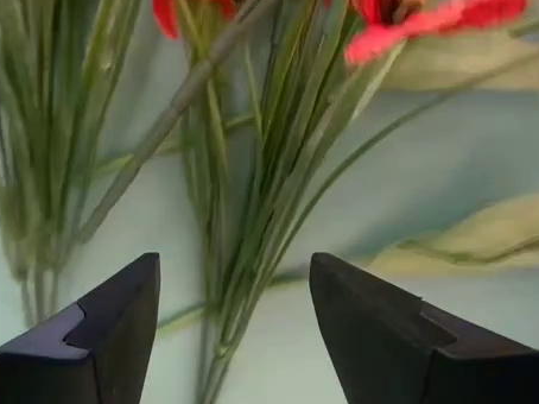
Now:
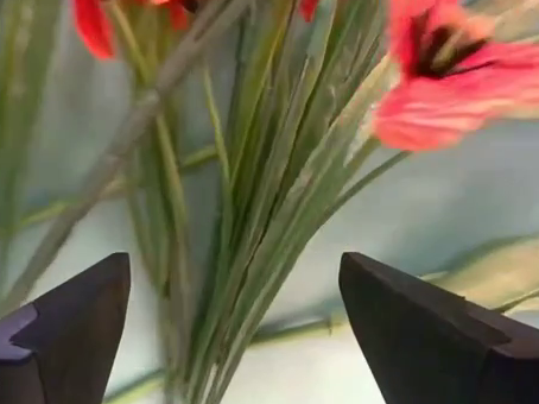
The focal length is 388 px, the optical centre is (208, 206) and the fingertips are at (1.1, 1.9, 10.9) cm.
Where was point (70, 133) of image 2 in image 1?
[138, 99]
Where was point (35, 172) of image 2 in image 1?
[109, 130]
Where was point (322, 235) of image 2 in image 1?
[338, 189]
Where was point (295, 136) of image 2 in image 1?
[314, 102]
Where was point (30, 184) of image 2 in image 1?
[104, 140]
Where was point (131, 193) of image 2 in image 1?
[184, 148]
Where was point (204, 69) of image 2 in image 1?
[246, 45]
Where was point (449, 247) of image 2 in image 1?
[455, 208]
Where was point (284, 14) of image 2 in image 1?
[309, 3]
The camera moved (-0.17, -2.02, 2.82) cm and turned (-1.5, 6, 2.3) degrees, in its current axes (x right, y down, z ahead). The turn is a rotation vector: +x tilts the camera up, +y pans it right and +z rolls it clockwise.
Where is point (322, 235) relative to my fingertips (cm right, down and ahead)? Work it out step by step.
In image 1: (338, 189)
Lens distortion: small
Corrected for the turn = (338, 189) rotated by (1.5, -6, -2.3) degrees = (293, 175)
Disparity in y = 175 - 235 = -60 px
Pixels from centre = 175 - 206 = -31 px
Depth = (focal length × move down - pixels from centre × move ahead) / disparity = (388 × (-2.02) - (-31) × 2.82) / (-60) = (-783.76 - (-87.42)) / (-60) = -696.34 / (-60) = 11.6 cm
Right of the camera = (x - centre x) × depth / focal length = (322 - 208) × 11.6 / 388 = 3.4 cm
Down from the camera = (y - centre y) × depth / focal length = (235 - 206) × 11.6 / 388 = 0.9 cm
From the fingertips = (right, down, depth) - fingertips = (3.4, 0.9, 11.6) - (1.1, 1.9, 10.9) = (2.3, -1.0, 0.7) cm
Would closing now pinch that exact spot? maybe
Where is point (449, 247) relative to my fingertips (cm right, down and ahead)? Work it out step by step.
In image 1: (455, 208)
Lens distortion: small
Corrected for the turn = (455, 208) rotated by (1.5, -6, -2.3) degrees = (401, 189)
Disparity in y = 189 - 247 = -58 px
Pixels from centre = 189 - 206 = -17 px
Depth = (focal length × move down - pixels from centre × move ahead) / disparity = (388 × (-2.02) - (-17) × 2.82) / (-58) = (-783.76 - (-47.94)) / (-58) = -735.82 / (-58) = 12.7 cm
Right of the camera = (x - centre x) × depth / focal length = (449 - 208) × 12.7 / 388 = 7.9 cm
Down from the camera = (y - centre y) × depth / focal length = (247 - 206) × 12.7 / 388 = 1.3 cm
From the fingertips = (right, down, depth) - fingertips = (7.9, 1.3, 12.7) - (1.1, 1.9, 10.9) = (6.8, -0.6, 1.8) cm
Would closing now pinch that exact spot? no
